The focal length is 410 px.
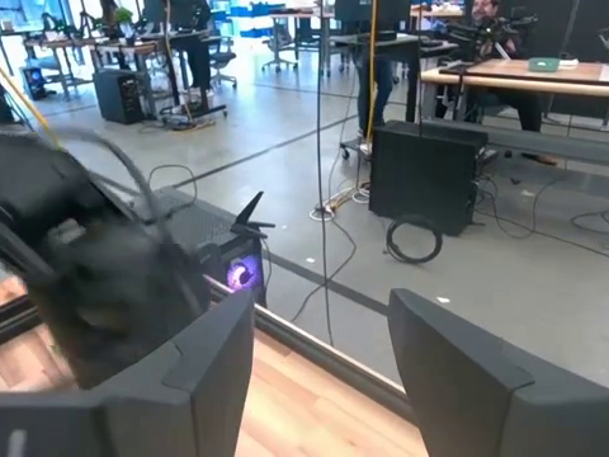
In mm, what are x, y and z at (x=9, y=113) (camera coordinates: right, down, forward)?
(-810, -315, 1088)

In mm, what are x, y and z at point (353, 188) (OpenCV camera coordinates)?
(358, -296, 3073)

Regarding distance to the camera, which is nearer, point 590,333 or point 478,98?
point 590,333

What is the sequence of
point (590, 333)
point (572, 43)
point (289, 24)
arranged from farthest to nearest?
1. point (289, 24)
2. point (572, 43)
3. point (590, 333)

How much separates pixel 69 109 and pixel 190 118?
1973 millimetres

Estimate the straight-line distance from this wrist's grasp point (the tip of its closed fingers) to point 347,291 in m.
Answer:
1.95

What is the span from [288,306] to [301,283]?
18.6 centimetres

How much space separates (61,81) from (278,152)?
142.12 inches

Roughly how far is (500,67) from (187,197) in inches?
81.21

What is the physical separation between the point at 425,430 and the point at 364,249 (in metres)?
2.29

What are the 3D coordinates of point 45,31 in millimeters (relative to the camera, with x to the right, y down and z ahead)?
(-3126, -2377, 4793)

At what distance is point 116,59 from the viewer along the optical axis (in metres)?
5.04

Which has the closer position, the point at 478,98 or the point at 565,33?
the point at 478,98

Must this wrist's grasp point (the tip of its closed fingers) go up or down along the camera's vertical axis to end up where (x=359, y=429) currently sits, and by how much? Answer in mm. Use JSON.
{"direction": "down", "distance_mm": 216}

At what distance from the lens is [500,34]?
2788 mm

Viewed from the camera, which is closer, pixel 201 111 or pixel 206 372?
pixel 206 372

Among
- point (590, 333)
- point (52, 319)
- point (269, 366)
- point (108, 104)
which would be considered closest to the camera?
point (52, 319)

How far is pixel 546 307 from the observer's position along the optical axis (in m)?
1.89

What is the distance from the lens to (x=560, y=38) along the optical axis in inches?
132.44

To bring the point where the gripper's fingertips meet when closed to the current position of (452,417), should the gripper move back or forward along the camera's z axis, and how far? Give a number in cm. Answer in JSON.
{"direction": "back", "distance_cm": 3.4}

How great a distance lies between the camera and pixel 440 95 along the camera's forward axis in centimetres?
261.3

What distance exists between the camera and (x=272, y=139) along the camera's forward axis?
13.607ft

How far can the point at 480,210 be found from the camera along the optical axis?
8.810 feet

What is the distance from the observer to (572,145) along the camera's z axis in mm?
2222

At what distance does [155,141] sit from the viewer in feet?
13.98

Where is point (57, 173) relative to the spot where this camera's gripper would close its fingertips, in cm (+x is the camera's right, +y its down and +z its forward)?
(-16.9, -5.6, 15.4)

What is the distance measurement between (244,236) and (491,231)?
5.841 feet
